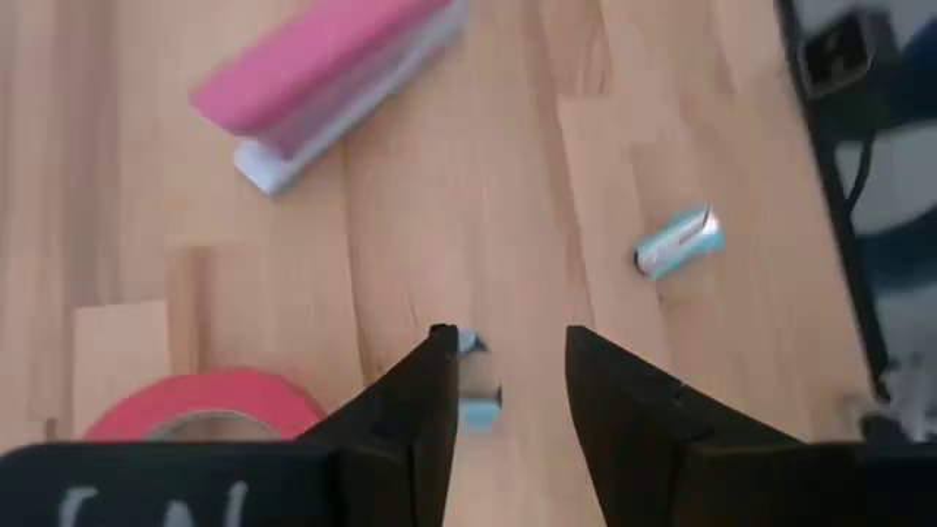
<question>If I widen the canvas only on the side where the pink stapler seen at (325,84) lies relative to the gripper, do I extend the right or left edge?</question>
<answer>Left.</answer>
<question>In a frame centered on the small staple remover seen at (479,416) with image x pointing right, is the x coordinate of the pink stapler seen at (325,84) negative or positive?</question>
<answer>Negative.</answer>
